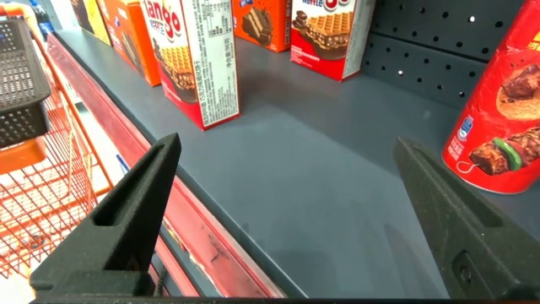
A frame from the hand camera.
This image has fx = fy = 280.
Query: how far apart the surface at (361,207) and the surface at (372,171)
Give it in cm.
Result: Roughly 4.4 centimetres.
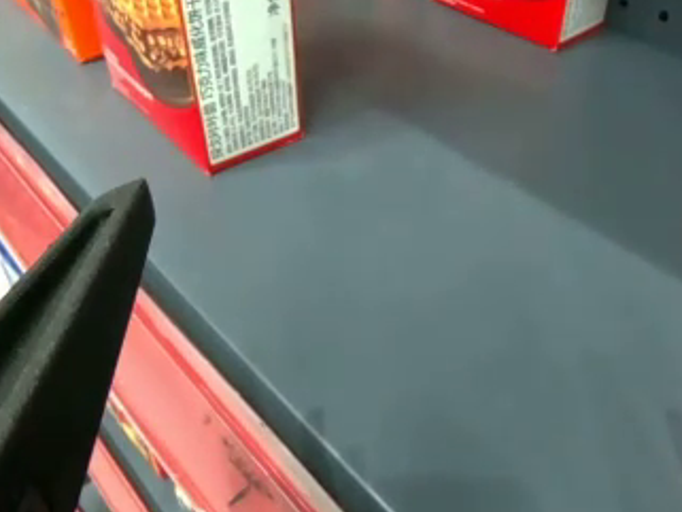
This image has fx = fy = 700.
Query: how far apart the grey shelf near (506,313) and the surface at (200,92)
Give it in cm.
Result: Roughly 14.3 centimetres.
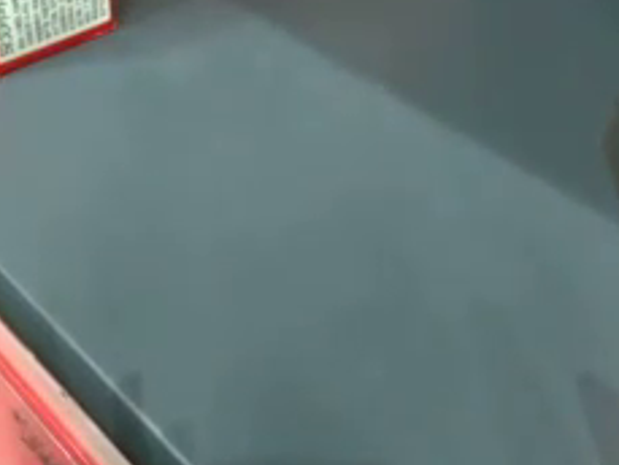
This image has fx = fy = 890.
Query: how far apart the grey shelf near (374,279) and the surface at (290,228)
Give it in cm.
Result: Roughly 2.7 centimetres.
